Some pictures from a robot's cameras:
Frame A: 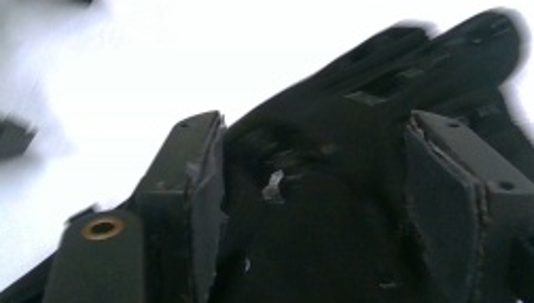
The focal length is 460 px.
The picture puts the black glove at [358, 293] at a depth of thirteen centimetres.
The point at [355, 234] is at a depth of fourteen centimetres.
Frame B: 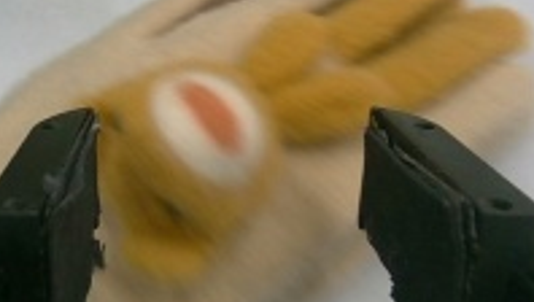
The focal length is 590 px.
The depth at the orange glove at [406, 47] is nineteen centimetres.
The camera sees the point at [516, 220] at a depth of seven centimetres.
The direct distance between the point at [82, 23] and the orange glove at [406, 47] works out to eleven centimetres.
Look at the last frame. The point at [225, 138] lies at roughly fourteen centimetres from the camera.
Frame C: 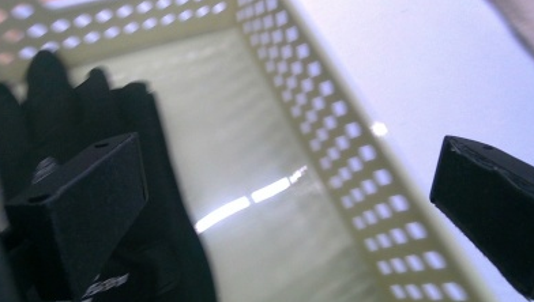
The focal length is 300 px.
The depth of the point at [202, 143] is twenty-two centimetres.
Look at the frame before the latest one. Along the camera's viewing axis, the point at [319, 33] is eighteen centimetres out.
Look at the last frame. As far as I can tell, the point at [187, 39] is twenty-six centimetres from the camera.
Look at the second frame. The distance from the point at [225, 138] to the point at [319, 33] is six centimetres.
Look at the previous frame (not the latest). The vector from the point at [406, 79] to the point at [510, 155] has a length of four centimetres.
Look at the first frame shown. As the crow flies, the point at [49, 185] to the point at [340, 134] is eleven centimetres.
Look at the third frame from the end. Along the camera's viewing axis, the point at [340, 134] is sixteen centimetres out.
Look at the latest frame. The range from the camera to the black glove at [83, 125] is eighteen centimetres.
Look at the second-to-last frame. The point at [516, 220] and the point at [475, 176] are one centimetre apart.
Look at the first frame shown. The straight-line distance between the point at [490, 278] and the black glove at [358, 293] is six centimetres.
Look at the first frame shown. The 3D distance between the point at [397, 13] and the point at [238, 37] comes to seven centimetres.
